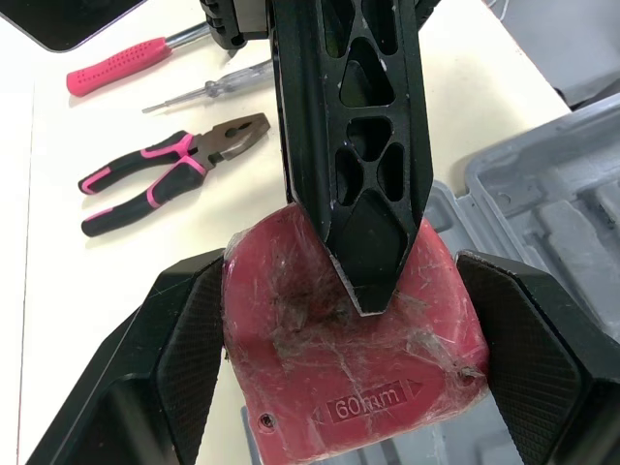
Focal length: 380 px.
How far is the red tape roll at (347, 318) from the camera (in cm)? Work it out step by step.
Physical size ≈ 5.4 cm
Opposite edges: (228, 355), (463, 283)
Size in the image = √((463 − 228)² + (355 − 283)²) = 246 px
Depth = focal length × physical size / size in the image = 380 × 5.4 / 246 = 8.3 cm
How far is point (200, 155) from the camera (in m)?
0.27
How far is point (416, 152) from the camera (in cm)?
7.4
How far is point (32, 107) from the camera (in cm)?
37.1
